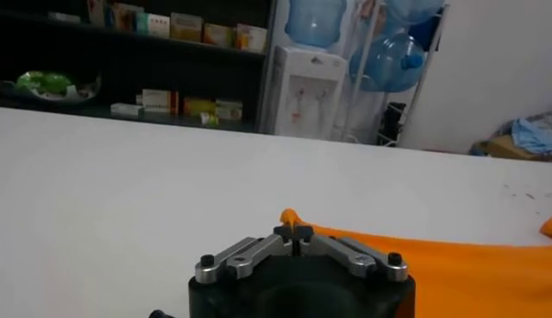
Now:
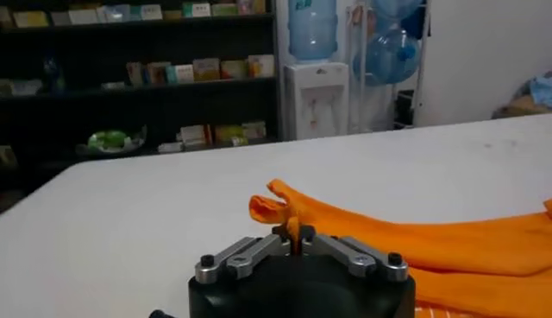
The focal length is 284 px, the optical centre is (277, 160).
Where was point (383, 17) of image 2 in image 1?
[394, 17]
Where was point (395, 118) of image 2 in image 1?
[380, 130]
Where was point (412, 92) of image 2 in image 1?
[404, 106]
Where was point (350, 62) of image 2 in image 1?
[348, 59]
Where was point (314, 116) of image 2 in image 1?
[298, 109]
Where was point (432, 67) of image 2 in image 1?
[427, 85]
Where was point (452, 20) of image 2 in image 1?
[458, 41]
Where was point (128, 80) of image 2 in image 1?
[86, 16]
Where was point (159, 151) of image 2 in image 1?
[112, 112]
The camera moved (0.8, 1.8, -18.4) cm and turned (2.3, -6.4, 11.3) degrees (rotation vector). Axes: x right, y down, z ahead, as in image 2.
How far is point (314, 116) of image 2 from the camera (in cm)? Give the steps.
Same point in image 1: (298, 109)
Lens distortion: small
With the camera's turn undone = (298, 109) rotated by (-2.3, 6.4, -11.3) degrees = (320, 114)
Parallax in x = 320 - 314 = 6 px, too small to triangulate
Estimated depth ≈ 155.0 cm
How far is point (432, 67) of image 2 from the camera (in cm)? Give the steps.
Same point in image 1: (427, 85)
Lens distortion: small
With the camera's turn undone = (427, 85) rotated by (-2.3, 6.4, -11.3) degrees = (450, 60)
Parallax in x = 450 - 432 = 18 px
Pixels from centre = 450 - 277 = 173 px
Depth = (focal length · move right - pixels from centre · move ahead) / parallax = (284 · 0.8 - 173 · (-18.4)) / 18 = (227.2 - (-3183.2)) / 18 = 3410.4 / 18 = 189.5 cm
